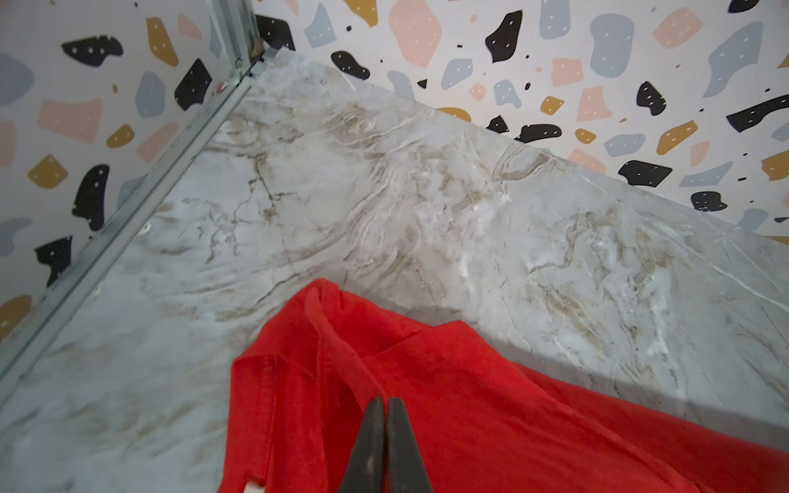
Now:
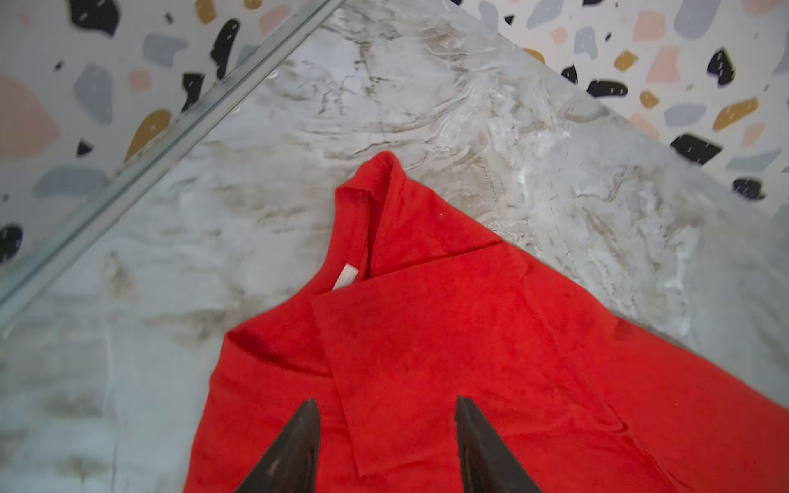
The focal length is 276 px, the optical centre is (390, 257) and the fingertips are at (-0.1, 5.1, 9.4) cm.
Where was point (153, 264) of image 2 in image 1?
out of view
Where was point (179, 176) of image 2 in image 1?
[13, 414]
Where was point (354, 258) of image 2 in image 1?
[259, 467]
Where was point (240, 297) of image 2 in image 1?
out of view
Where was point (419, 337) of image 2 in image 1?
out of view
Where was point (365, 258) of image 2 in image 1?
[274, 462]
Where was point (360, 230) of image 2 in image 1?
[264, 418]
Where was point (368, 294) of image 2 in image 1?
out of view
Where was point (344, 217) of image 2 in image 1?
[243, 404]
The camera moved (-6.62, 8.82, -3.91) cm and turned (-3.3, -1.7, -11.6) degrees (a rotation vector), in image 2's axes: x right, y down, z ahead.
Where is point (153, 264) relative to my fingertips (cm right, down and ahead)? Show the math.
Match in image 1: out of view, so can't triangulate
Depth by eye ≈ 18.6 cm
Right of the camera = (x − centre x) × depth / focal length = (153 − 390) × 18.6 / 276 = -16.0 cm
Down from the camera = (y − centre y) × depth / focal length = (264 − 257) × 18.6 / 276 = 0.5 cm
Offset = (right, down, depth) − fingertips = (-16.0, 0.5, 18.6) − (-0.1, 5.1, 9.4) = (-15.9, -4.6, 9.2) cm
Between the fingers? no
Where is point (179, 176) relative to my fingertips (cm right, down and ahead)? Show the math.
Match in image 1: (13, 414)
Lens distortion: small
With the camera's turn undone = (13, 414) rotated by (3.3, 1.7, 11.6) degrees = (23, 316)
Disparity in x = 23 − 179 = -156 px
Pixels from centre = 23 − 390 = -367 px
Depth = (focal length × move right − pixels from centre × move ahead) / disparity = (276 × (-6.62) − (-367) × (-3.91)) / (-156) = (-1827.12 − 1434.97) / (-156) = -3262.09 / (-156) = 20.9 cm
Right of the camera ≈ -15.9 cm
Down from the camera ≈ -5.8 cm
Offset = (right, down, depth) − fingertips = (-15.9, -5.8, 20.9) − (-0.1, 5.1, 9.4) = (-15.8, -10.9, 11.5) cm
Between the fingers? no
